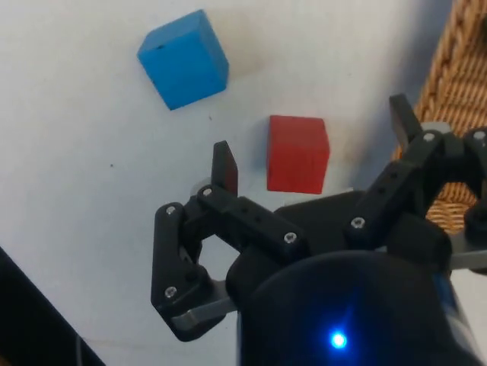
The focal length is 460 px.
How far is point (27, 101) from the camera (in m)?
0.42
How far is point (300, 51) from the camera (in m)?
0.38
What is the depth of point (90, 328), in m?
0.62
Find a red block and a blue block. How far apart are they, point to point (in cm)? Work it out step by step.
Red block: at (298, 152), depth ~ 38.0 cm
Blue block: at (183, 59), depth ~ 33.4 cm
Difference in the image plane ~ 10.9 cm
Depth difference = 38.0 - 33.4 = 4.6 cm
Distance = sqrt(difference in the image plane**2 + depth difference**2) = sqrt(10.9**2 + 4.6**2) = 11.8 cm
